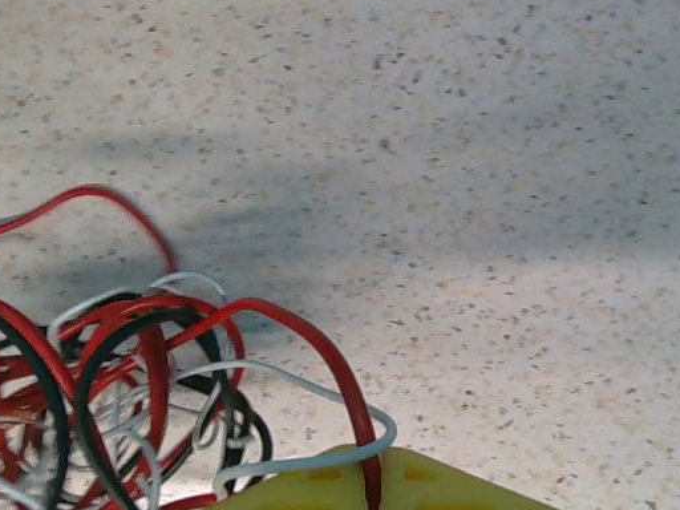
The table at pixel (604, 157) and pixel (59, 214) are 21.5 cm apart.
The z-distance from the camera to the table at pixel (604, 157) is 19.1 cm.
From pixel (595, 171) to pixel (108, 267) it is 19.3 cm.
